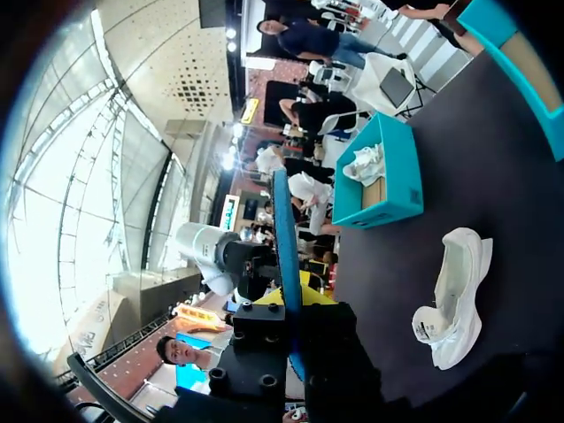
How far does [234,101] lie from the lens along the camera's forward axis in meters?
5.950

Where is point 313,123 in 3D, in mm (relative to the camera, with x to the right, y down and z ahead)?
(334, -967, 1859)

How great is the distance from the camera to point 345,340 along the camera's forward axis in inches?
2.48

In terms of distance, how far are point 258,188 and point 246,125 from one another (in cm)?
247.8

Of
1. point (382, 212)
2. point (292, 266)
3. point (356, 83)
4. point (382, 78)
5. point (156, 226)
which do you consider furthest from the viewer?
point (156, 226)

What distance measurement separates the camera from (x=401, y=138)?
1.444 ft

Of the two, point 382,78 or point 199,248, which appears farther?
point 382,78

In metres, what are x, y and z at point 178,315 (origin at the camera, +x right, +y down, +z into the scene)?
(-3.025, 2.913, 4.120)

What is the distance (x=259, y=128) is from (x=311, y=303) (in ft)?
23.362

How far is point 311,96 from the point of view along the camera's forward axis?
3.193 metres

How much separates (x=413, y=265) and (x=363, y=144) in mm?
461

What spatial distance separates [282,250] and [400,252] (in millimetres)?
534

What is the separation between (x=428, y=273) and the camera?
34.1 cm

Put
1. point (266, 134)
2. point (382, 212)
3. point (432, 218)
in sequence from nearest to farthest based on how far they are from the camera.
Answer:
point (432, 218), point (382, 212), point (266, 134)

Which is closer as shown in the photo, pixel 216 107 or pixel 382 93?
pixel 382 93

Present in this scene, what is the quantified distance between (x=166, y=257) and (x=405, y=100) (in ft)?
23.549

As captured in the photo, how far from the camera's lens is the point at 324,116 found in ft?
5.879

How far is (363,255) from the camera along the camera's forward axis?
27.26 inches

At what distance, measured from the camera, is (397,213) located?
453mm

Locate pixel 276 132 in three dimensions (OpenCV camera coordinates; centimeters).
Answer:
(-23.0, -294.1, 649.5)

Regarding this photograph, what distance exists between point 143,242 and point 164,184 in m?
2.039

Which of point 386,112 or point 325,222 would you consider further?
point 325,222

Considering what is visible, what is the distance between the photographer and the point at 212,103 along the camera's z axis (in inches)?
215.45
